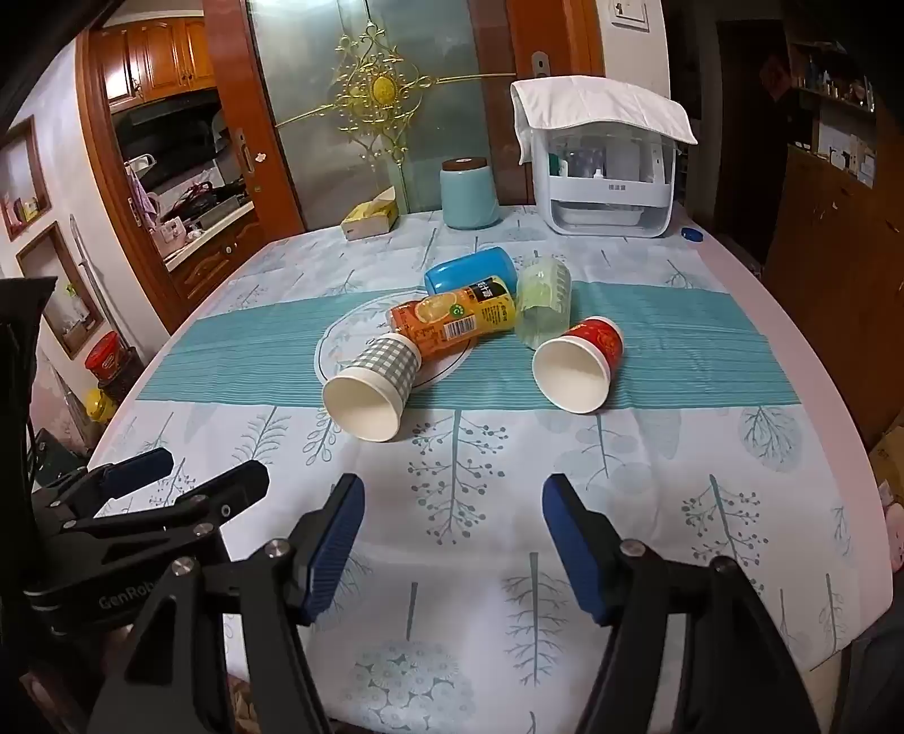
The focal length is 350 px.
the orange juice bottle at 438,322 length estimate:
0.115 m
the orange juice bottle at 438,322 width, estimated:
0.053 m
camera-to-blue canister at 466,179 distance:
0.543 m
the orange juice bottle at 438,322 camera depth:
0.332 m
